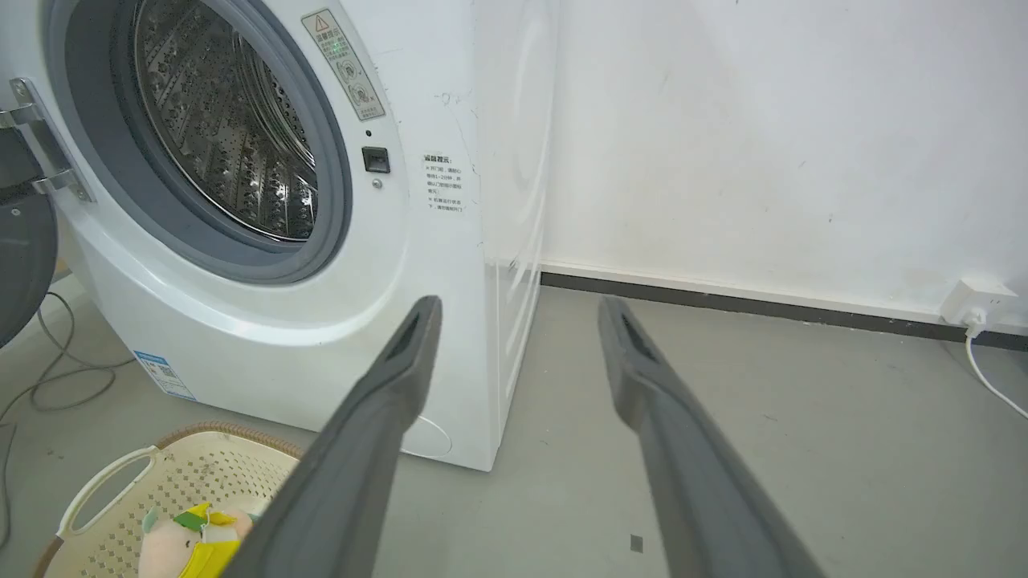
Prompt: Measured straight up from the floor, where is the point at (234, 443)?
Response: It's 13 cm up.

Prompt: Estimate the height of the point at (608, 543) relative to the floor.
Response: Its height is 0 cm.

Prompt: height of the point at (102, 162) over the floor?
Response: It's 46 cm up.

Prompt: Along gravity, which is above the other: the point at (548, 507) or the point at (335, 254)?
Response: The point at (335, 254) is higher.

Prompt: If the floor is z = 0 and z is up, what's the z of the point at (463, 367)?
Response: Its height is 26 cm.

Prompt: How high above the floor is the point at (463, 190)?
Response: It's 47 cm up.

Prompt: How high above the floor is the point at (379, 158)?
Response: Its height is 49 cm.

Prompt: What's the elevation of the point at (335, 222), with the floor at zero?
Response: It's 42 cm up.

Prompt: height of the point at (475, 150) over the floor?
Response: It's 51 cm up.

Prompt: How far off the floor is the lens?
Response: It's 61 cm up.

